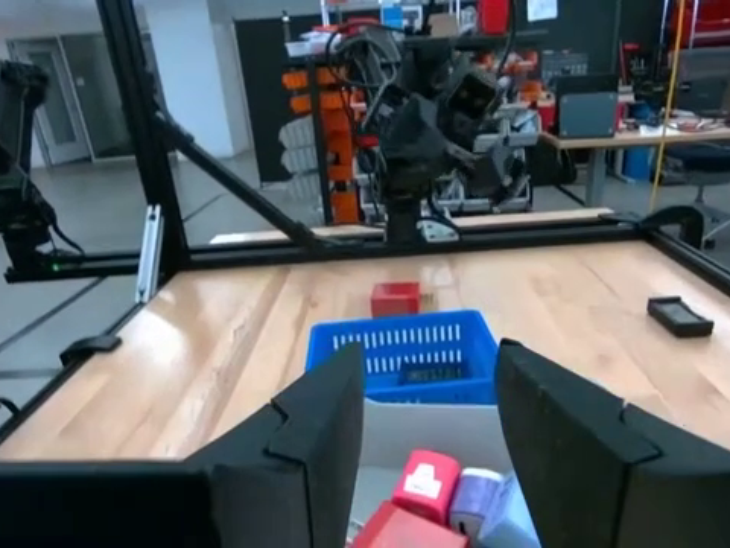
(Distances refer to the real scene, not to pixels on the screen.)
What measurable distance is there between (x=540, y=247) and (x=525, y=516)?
20.61 inches

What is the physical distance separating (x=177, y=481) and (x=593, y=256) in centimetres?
71.4

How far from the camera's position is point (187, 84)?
4791 mm

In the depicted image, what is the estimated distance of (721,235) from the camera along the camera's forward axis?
2889 mm

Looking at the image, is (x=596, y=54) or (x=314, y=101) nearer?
(x=314, y=101)

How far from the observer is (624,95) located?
220.8 cm

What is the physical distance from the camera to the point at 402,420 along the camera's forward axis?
1.080ft

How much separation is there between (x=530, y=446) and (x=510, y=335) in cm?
43.2

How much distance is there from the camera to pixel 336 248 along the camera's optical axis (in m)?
0.744

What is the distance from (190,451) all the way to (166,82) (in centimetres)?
518.2

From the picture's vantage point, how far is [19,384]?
210.0 cm

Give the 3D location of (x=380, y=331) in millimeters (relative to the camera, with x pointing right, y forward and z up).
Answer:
(15, 439, -51)

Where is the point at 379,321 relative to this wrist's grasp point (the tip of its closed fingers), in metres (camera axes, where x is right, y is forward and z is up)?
(-0.001, 0.329, -0.024)

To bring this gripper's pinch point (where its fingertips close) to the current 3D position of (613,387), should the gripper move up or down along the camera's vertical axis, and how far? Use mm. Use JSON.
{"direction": "down", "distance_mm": 76}

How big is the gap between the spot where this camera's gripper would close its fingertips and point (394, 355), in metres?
0.338

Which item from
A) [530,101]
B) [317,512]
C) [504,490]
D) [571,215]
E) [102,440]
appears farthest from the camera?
[530,101]

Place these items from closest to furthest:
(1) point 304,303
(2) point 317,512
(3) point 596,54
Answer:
(2) point 317,512 → (1) point 304,303 → (3) point 596,54

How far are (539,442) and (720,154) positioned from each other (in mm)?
3208

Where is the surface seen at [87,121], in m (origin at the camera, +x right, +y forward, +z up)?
(-2.670, 4.776, 1.471)

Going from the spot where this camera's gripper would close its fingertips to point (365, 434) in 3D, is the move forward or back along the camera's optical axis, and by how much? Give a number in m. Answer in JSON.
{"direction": "forward", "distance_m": 0.229}

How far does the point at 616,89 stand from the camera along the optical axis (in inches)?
80.13

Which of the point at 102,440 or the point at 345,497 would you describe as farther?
the point at 102,440

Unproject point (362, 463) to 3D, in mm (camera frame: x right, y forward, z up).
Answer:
(-1, 345, -134)

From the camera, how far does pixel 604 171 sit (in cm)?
244.8

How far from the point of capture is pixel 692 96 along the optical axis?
2.518 metres

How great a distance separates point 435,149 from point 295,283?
282 mm

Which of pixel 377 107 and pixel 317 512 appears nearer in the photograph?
pixel 317 512
